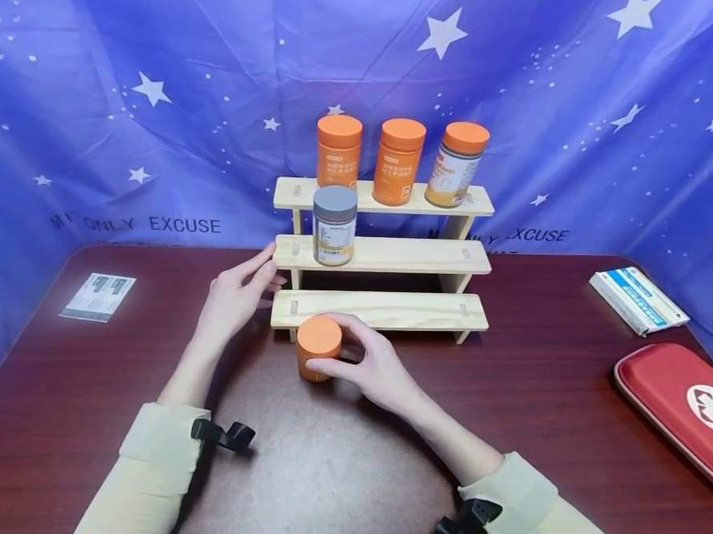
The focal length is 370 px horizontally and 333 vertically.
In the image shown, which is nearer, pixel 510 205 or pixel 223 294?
pixel 223 294

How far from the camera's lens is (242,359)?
508 mm

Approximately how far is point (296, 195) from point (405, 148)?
0.518 feet

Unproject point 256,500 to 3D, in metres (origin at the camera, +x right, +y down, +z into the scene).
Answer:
(-0.107, 0.279, 0.393)

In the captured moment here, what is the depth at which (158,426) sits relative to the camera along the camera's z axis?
1.137ft

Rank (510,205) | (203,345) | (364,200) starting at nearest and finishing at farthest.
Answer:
(203,345) < (364,200) < (510,205)

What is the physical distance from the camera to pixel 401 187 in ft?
1.565

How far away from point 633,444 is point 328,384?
0.396 metres

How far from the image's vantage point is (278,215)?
0.614m

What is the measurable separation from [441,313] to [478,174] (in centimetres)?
24.8

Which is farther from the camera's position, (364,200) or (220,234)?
(220,234)

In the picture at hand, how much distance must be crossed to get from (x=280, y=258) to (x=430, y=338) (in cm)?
25.4

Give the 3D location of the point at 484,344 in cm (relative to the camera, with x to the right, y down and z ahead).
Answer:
(19.1, 12.8, 55.4)

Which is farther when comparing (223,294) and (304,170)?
(304,170)

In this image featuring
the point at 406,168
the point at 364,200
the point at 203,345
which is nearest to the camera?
the point at 203,345

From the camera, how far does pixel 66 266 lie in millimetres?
585

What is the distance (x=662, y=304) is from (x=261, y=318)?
0.630 m

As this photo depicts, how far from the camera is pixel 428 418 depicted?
385mm

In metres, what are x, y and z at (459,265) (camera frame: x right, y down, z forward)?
(0.144, -0.002, 0.522)

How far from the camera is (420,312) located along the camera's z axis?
0.516m

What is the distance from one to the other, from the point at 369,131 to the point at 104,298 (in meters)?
0.471

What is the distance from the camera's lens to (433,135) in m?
0.498

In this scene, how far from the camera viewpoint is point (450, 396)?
0.502 m
